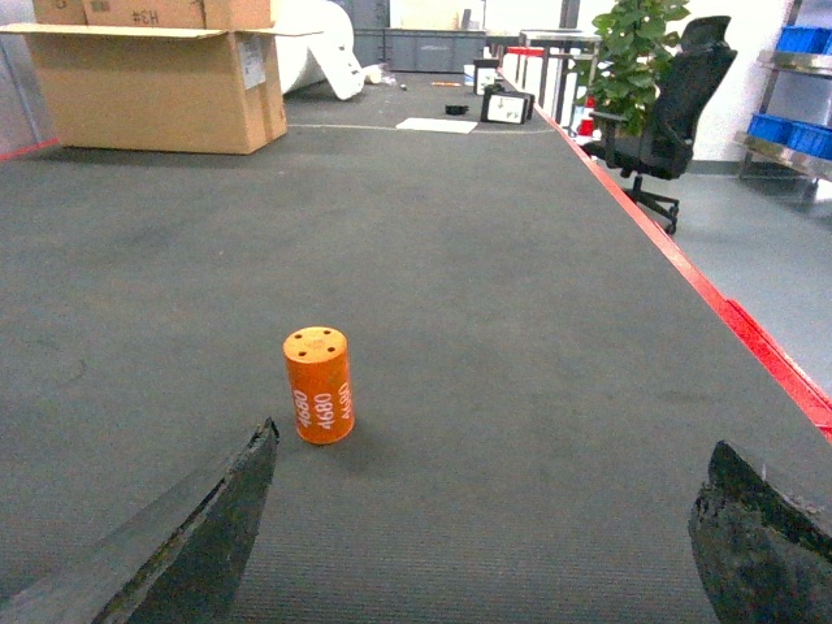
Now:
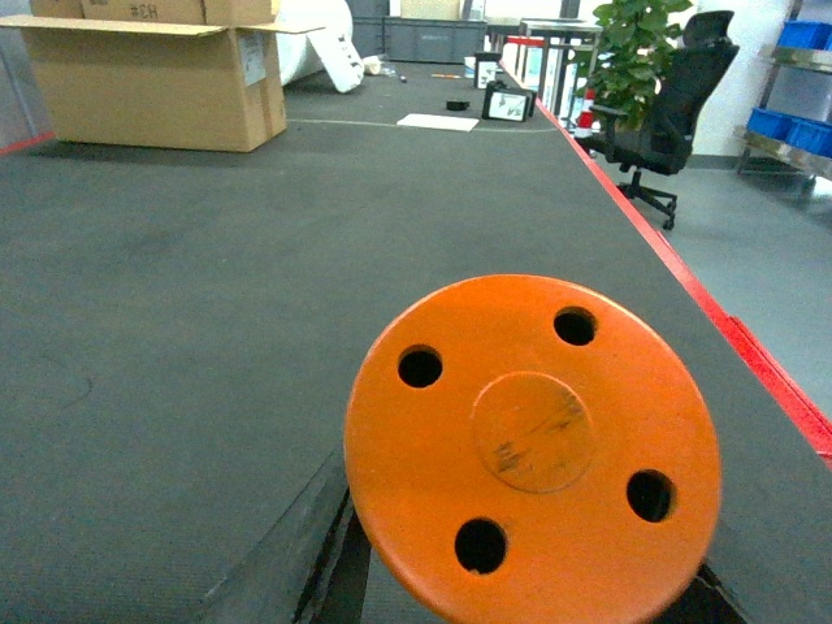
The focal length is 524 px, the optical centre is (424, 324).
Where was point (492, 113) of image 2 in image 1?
[490, 116]
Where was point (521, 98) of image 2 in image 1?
[520, 100]
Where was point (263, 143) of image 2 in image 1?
[263, 146]
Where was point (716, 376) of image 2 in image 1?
[713, 355]
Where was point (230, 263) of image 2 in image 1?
[227, 255]
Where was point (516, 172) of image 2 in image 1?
[514, 169]
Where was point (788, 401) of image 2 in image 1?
[786, 377]
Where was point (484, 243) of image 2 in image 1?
[480, 235]
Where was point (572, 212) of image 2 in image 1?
[569, 205]
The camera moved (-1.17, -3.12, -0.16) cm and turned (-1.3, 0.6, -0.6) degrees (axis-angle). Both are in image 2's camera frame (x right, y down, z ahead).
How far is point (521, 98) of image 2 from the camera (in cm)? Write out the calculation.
Match in image 1: (520, 100)
Lens distortion: small
With the camera's turn undone = (520, 100) rotated by (1.3, -0.6, 0.6) degrees = (518, 87)
Parallax in y = 87 - 98 = -11 px
Pixels from centre = 87 - 324 = -237 px
Depth = (focal length * move down - pixels from centre * move ahead) / parallax = (524 * (-3.12) - (-237) * (-0.16)) / (-11) = (-1634.88 - 37.92) / (-11) = -1672.8 / (-11) = 152.1 cm
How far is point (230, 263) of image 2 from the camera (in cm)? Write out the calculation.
Match in image 1: (227, 255)
Lens distortion: small
With the camera's turn undone = (227, 255) rotated by (1.3, -0.6, 0.6) degrees = (221, 240)
Parallax in y = 240 - 263 = -23 px
Pixels from centre = 240 - 324 = -84 px
Depth = (focal length * move down - pixels from centre * move ahead) / parallax = (524 * (-3.12) - (-84) * (-0.16)) / (-23) = (-1634.88 - 13.44) / (-23) = -1648.32 / (-23) = 71.7 cm
